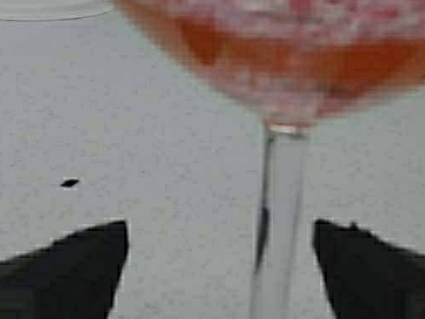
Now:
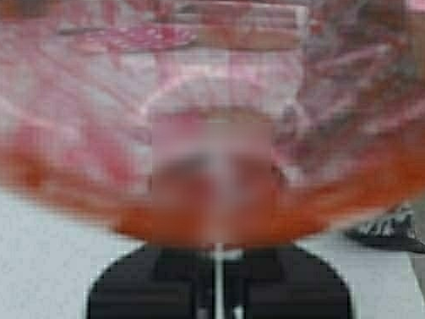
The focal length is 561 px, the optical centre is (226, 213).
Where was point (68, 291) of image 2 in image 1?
[120, 135]
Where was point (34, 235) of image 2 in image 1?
[84, 90]
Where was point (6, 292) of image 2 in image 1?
[53, 131]
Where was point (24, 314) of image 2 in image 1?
[71, 150]
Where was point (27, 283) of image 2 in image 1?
[75, 125]
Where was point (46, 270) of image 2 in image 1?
[97, 117]
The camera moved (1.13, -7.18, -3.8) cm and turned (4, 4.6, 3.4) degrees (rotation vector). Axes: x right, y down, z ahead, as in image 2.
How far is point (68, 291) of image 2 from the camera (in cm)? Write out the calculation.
Match in image 1: (120, 135)
Lens distortion: small
With the camera's turn undone = (120, 135) rotated by (-4, -4.6, -3.4) degrees = (70, 181)
Shift in y = 181 − 291 = -110 px
Pixels from centre = 181 − 213 = -32 px
Depth = (focal length × move down − pixels from centre × move ahead) / shift = (561 × (-7.18) − (-32) × (-3.8)) / (-110) = (-4027.98 − 121.6) / (-110) = -4149.58 / (-110) = 37.7 cm
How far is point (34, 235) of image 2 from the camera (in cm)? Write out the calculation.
Match in image 1: (84, 90)
Lens distortion: small
With the camera's turn undone = (84, 90) rotated by (-4, -4.6, -3.4) degrees = (31, 138)
Shift in y = 138 − 235 = -97 px
Pixels from centre = 138 − 213 = -75 px
Depth = (focal length × move down − pixels from centre × move ahead) / shift = (561 × (-7.18) − (-75) × (-3.8)) / (-97) = (-4027.98 − 285) / (-97) = -4312.98 / (-97) = 44.5 cm
